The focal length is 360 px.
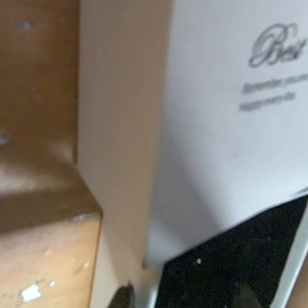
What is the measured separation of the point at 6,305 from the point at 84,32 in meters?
0.080

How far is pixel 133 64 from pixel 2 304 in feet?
0.278

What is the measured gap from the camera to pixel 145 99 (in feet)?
0.206

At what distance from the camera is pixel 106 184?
86mm

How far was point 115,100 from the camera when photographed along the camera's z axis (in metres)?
0.073

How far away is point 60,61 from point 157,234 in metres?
0.042

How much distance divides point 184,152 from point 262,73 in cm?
2.1

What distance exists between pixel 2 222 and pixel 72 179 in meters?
0.020

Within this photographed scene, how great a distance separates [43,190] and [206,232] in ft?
0.147

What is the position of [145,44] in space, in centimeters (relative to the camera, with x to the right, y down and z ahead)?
(-0.1, -1.7, 5.9)

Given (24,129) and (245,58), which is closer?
(245,58)

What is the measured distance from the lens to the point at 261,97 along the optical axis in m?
0.073

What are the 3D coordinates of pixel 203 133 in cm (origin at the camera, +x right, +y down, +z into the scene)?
(0.9, -0.4, 6.8)

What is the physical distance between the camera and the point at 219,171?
0.077 m

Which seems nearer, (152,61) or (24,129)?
(152,61)

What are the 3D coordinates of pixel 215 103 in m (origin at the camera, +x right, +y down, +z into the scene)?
(0.011, -0.009, 0.066)

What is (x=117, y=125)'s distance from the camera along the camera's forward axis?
75mm

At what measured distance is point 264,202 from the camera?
0.095 meters

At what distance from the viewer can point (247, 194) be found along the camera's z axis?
8.8 centimetres

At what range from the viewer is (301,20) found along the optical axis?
6.8cm
